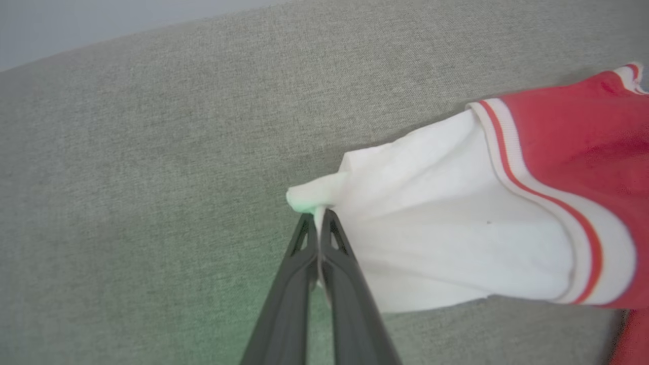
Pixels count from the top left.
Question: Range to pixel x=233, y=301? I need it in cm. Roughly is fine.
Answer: approximately 14 centimetres

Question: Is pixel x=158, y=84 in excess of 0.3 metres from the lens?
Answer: no

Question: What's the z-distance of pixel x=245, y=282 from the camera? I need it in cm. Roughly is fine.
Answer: approximately 14 centimetres

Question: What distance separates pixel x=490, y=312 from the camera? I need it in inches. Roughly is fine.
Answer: approximately 5 inches

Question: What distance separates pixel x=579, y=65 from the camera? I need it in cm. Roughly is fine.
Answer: approximately 18 centimetres

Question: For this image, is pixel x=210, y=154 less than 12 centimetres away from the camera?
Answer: no

